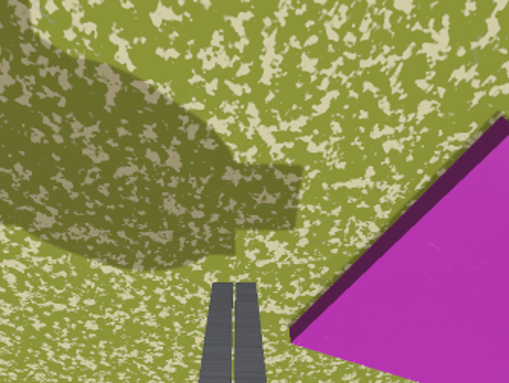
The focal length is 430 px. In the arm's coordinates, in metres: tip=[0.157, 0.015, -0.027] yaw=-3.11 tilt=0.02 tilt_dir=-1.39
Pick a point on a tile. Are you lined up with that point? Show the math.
Tile: pixel (506, 270)
Spot straight below the gripper: (235, 245)
Gap right in the picture ≈ 0.084 m
Gap up in the picture ≈ -0.002 m
Picture right, in the arm's axes = (cos(yaw), sin(yaw)) = (cos(-3.11), sin(-3.11)) = (-1.000, -0.032)
Picture up, in the arm's axes = (-sin(yaw), cos(yaw)) = (0.032, -1.000)
Move = gap right * picture right + gap up * picture up = 0.084 * (-1.000, -0.032) + (-0.002) * (0.032, -1.000) = (-0.084, -0.001) m
Goal = tip + move = (0.157, 0.015) + (-0.084, -0.001) = (0.073, 0.014) m
Length of the move = sqrt((-0.084)^2 + (-0.001)^2) = 0.084 m
Lined up (within 0.02 m)? 0.084 >= 0.02, so no
